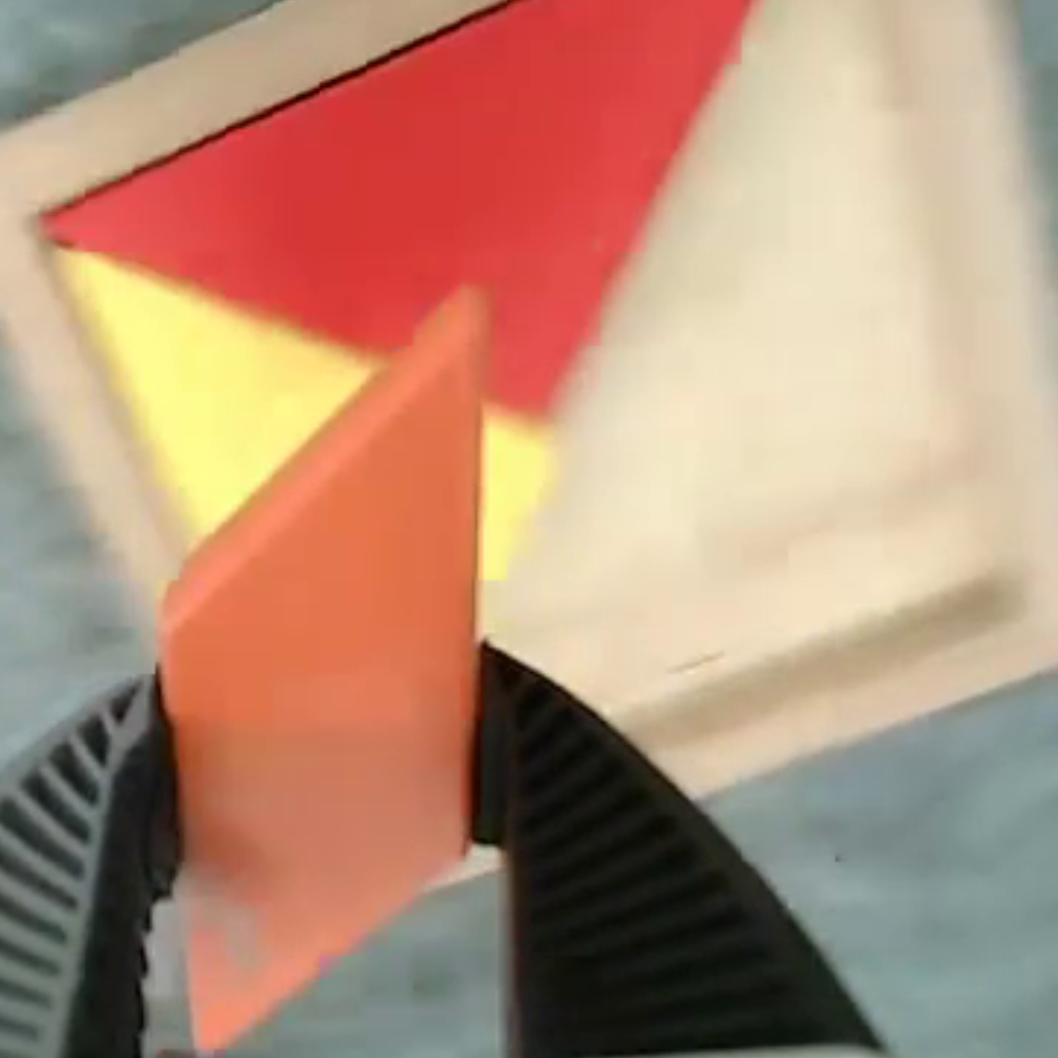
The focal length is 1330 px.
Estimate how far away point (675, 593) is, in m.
0.187
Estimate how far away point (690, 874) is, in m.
0.097
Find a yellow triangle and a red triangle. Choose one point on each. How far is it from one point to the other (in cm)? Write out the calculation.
Yellow triangle: at (227, 388), depth ≈ 17.0 cm
Red triangle: at (493, 159), depth ≈ 15.7 cm
Difference in the image plane ≈ 4.1 cm
Depth difference = 17.0 - 15.7 = 1.3 cm
Distance = sqrt(difference in the image plane^2 + depth difference^2) = sqrt(4.1^2 + 1.3^2) = 4.3 cm
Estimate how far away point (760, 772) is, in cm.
19.7
